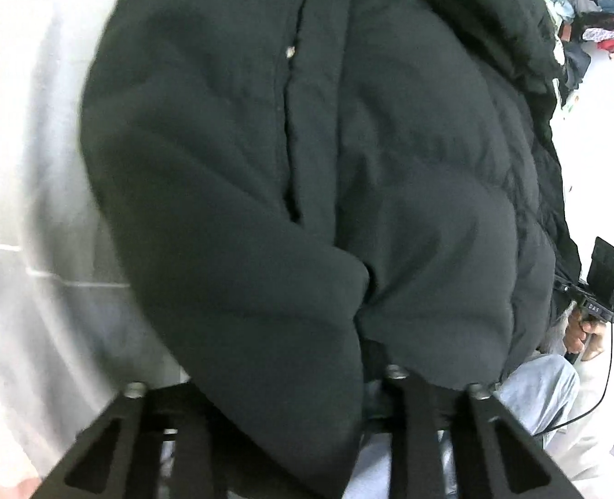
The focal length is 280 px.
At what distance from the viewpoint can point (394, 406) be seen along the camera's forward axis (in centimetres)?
8.1

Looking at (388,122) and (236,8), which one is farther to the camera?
(388,122)

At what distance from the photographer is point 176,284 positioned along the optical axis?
0.287ft

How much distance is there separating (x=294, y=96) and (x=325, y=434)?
0.13 meters

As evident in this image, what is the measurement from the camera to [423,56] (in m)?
0.14

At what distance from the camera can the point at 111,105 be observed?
0.08 metres

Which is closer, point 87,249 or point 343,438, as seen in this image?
point 343,438

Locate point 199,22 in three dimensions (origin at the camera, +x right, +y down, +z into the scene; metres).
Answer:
(-0.045, -0.096, 0.083)

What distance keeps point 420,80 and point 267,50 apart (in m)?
0.10

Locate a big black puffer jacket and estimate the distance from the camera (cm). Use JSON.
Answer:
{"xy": [309, 150], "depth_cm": 11.0}

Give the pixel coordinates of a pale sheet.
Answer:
[25,173]

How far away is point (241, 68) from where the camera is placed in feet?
0.31

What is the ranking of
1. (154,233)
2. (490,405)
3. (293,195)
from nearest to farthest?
(490,405), (154,233), (293,195)

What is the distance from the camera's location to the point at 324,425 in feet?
0.26

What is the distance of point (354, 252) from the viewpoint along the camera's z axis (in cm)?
12.1

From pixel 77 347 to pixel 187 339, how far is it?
0.07 metres

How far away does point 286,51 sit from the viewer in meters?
0.11

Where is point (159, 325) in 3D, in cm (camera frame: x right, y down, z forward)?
(-5.2, 2.7, 8.7)
